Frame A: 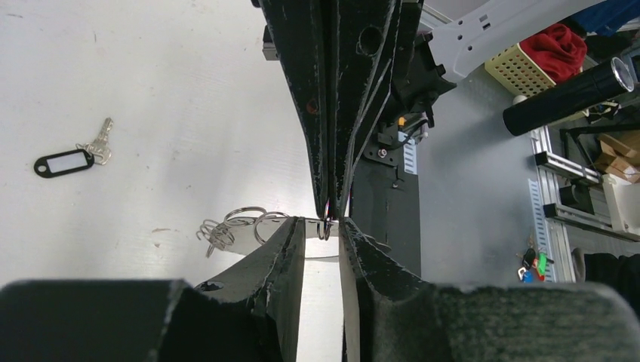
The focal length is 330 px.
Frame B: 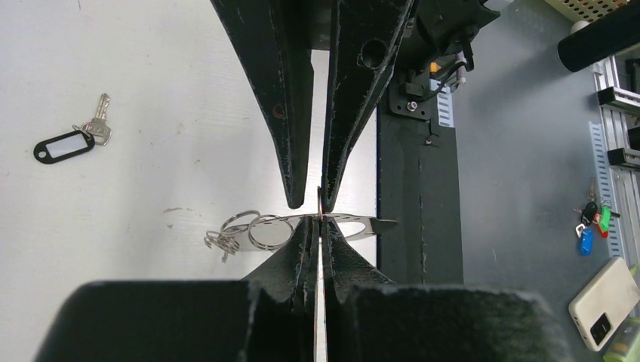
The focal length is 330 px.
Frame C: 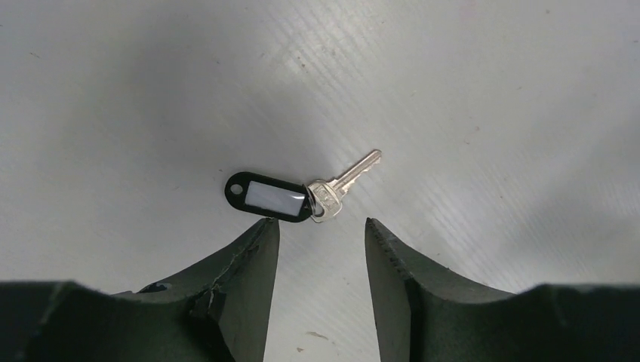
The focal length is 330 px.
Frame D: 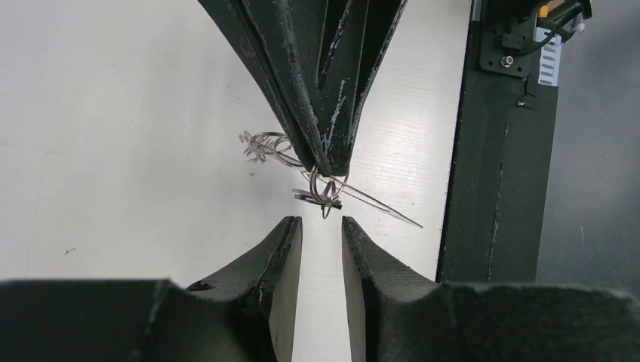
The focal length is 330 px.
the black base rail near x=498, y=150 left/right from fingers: Right 220 millimeters
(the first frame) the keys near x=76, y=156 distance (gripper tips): 307 millimeters
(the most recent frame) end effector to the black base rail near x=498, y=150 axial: 215 millimeters
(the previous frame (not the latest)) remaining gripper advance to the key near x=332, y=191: 34 millimeters
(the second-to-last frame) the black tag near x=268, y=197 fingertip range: 42 millimeters
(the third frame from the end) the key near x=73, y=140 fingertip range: 287 millimeters
